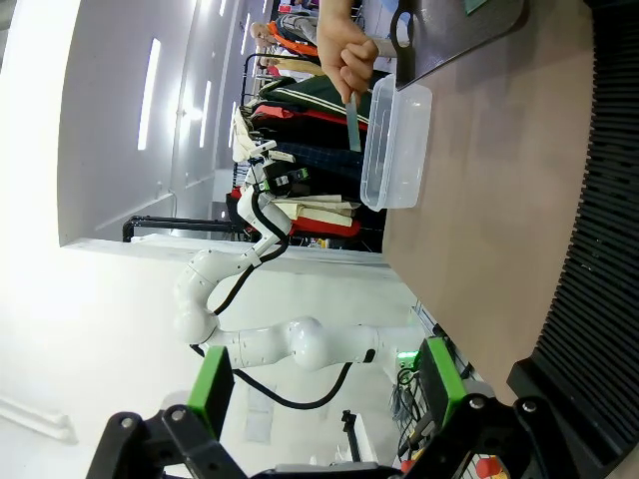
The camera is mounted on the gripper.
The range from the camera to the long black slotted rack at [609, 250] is twenty-six centimetres.
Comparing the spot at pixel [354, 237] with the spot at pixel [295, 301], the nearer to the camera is the spot at pixel [295, 301].
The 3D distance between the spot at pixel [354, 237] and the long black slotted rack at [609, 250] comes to two hundred twenty-two centimetres.
